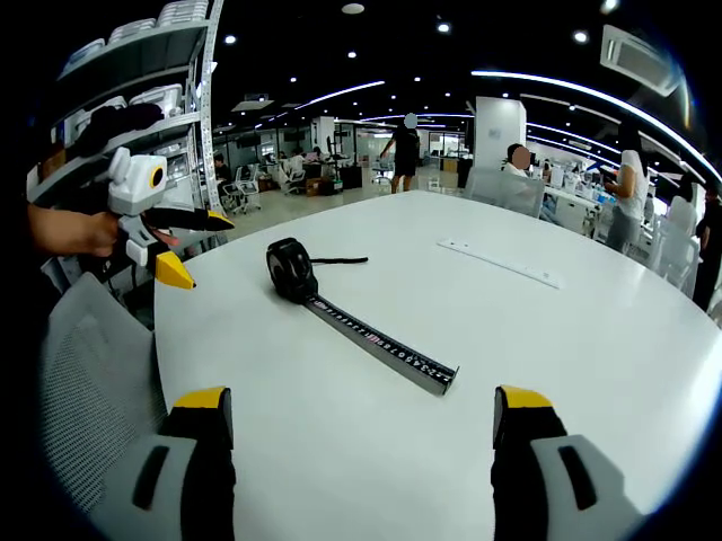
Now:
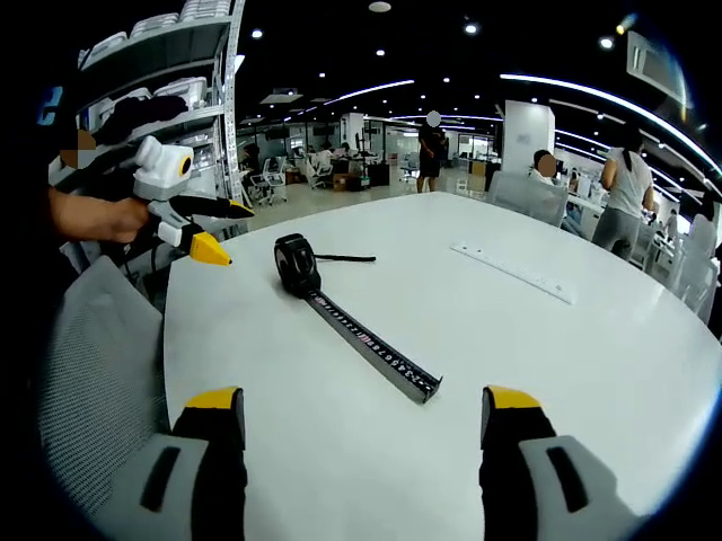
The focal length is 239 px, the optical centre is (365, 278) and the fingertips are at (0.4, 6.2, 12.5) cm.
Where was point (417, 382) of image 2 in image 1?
[434, 375]
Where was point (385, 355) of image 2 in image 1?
[397, 353]
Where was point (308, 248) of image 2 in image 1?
[304, 252]
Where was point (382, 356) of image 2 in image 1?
[395, 354]
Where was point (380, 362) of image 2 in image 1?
[393, 359]
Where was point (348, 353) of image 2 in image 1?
[354, 353]
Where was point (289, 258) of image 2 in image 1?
[285, 263]
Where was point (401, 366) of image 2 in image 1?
[415, 362]
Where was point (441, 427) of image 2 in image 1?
[455, 420]
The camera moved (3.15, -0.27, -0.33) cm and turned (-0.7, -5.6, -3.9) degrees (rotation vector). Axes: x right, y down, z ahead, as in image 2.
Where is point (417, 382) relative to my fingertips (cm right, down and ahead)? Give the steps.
In image 1: (434, 375)
Lens distortion: small
Corrected for the turn = (434, 375) rotated by (0.7, 5.6, 3.9) degrees = (453, 380)
Shift in x = 453 - 417 = 36 px
Pixels from centre = 453 - 365 = 88 px
Depth = (focal length * move right - pixels from centre * move ahead) / shift = (239 * 3.15 - 88 * (-0.33)) / 36 = (752.85 - (-29.04)) / 36 = 781.89 / 36 = 21.7 cm
Right of the camera ≈ 5.1 cm
Down from the camera ≈ 10.3 cm
Offset = (right, down, depth) - fingertips = (5.1, 10.3, 21.7) - (0.4, 6.2, 12.5) = (4.7, 4.1, 9.2) cm
Would closing now pinch that exact spot? no
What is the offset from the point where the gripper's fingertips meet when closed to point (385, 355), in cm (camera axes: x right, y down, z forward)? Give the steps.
In image 1: (397, 353)
Lens distortion: small
Corrected for the turn = (397, 353) rotated by (0.7, 5.6, 3.9) degrees = (416, 354)
Shift in x = 416 - 385 = 31 px
Pixels from centre = 416 - 365 = 51 px
Depth = (focal length * move right - pixels from centre * move ahead) / shift = (239 * 3.15 - 51 * (-0.33)) / 31 = (752.85 - (-16.83)) / 31 = 769.68 / 31 = 24.8 cm
Right of the camera ≈ 2.2 cm
Down from the camera ≈ 8.3 cm
Offset = (right, down, depth) - fingertips = (2.2, 8.3, 24.8) - (0.4, 6.2, 12.5) = (1.8, 2.1, 12.3) cm
Would closing now pinch that exact spot? no
